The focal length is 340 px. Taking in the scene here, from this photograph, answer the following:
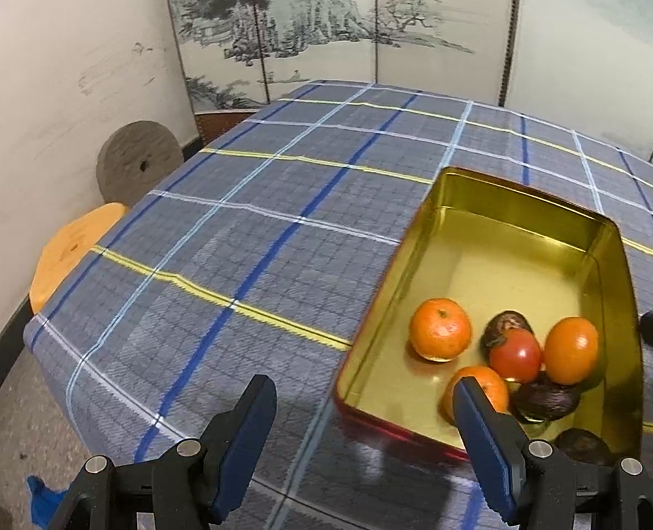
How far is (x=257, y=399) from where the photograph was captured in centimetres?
9.4

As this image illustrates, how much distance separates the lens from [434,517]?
13.8 cm

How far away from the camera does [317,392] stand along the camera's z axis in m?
0.202

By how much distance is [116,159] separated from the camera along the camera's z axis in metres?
1.237

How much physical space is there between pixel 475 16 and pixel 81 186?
5.221 ft

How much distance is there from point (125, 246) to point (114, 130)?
1.328m

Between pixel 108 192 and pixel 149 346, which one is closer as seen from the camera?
pixel 149 346

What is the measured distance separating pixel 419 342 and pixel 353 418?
0.070m

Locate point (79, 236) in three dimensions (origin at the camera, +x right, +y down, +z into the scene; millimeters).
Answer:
(-601, -83, 657)

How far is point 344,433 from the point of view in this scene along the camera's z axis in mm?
182

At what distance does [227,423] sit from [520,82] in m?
0.994

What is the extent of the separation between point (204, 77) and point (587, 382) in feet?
5.751

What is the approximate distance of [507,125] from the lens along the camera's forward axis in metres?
0.471

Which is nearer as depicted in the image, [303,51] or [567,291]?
[567,291]

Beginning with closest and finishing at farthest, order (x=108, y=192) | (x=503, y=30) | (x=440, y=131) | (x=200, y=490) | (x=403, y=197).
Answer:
(x=200, y=490) < (x=403, y=197) < (x=440, y=131) < (x=503, y=30) < (x=108, y=192)

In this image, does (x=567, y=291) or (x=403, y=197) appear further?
(x=403, y=197)

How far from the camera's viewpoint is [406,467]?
0.531ft

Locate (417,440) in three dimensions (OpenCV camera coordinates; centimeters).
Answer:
(4.0, 7.9, 13.3)

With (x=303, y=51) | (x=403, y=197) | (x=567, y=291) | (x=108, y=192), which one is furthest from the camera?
(x=108, y=192)

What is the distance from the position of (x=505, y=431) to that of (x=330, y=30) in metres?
1.315

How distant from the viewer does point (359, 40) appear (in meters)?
1.010

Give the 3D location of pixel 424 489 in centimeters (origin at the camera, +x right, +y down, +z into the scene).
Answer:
(5.2, 12.5, 15.1)

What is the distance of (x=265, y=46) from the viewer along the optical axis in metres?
1.160
